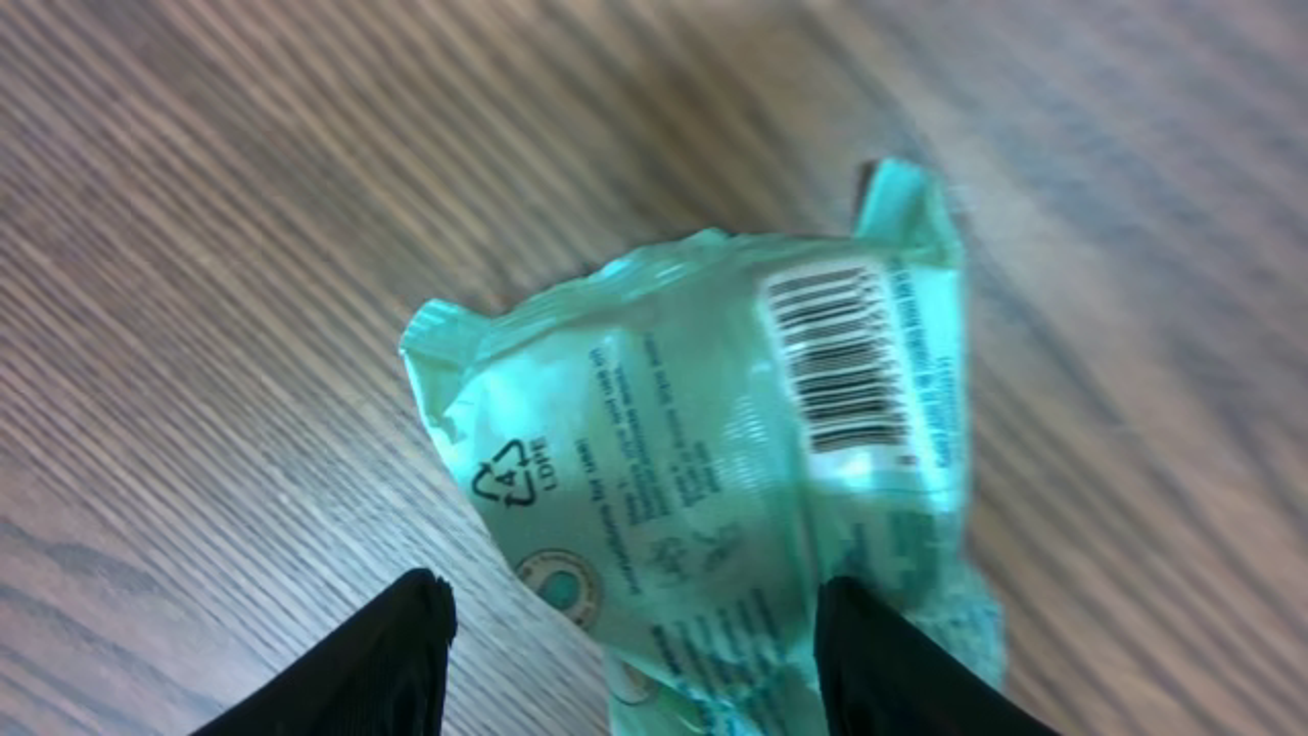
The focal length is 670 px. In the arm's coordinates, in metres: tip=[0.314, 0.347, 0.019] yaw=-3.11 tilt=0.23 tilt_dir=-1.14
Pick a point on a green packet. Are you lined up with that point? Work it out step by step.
Green packet: pixel (697, 420)
Where the gripper would land: (646, 608)
Offset right in the image ≈ 0.007 m
Offset up in the image ≈ 0.027 m
Image right, in the arm's axes = (cos(yaw), sin(yaw)) = (cos(-3.11), sin(-3.11)) = (-1.000, -0.032)
Image up, in the arm's axes = (-sin(yaw), cos(yaw)) = (0.032, -1.000)
Move = offset right × image right + offset up × image up = 0.007 × (-1.000, -0.032) + 0.027 × (0.032, -1.000) = (-0.006, -0.027) m
Goal = tip + move = (0.314, 0.347) + (-0.006, -0.027) = (0.308, 0.320) m
Distance to move = √((-0.006)² + (-0.027)²) = 0.028 m
Lined up (within 0.02 m)? 0.028 ≥ 0.02, so no
